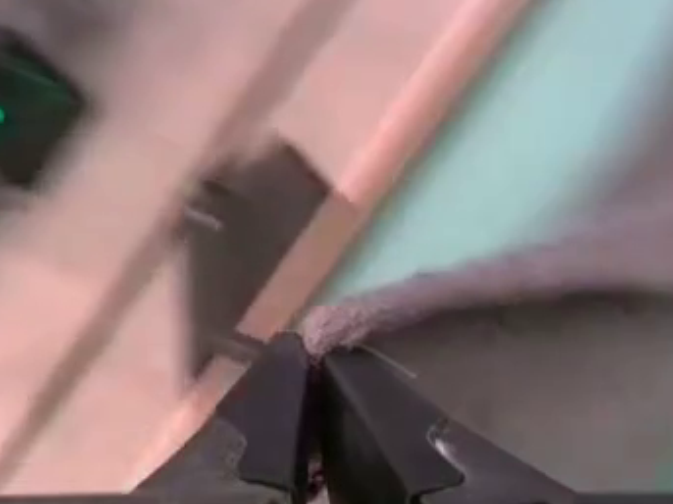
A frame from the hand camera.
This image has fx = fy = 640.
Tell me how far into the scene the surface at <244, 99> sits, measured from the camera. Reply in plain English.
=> Approximately 2.18 m.
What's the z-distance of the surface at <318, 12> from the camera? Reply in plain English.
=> 2.19 m from the camera.
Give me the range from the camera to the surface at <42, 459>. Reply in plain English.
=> I'd estimate 1.92 m.
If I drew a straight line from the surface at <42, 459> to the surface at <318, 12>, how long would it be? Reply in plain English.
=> 1.75 m or so.
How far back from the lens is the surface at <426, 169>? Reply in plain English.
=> 0.54 m from the camera.
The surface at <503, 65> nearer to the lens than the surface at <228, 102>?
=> yes
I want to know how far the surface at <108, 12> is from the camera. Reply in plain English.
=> About 2.94 m.
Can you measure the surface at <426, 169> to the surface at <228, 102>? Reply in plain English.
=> I'd say 1.79 m.
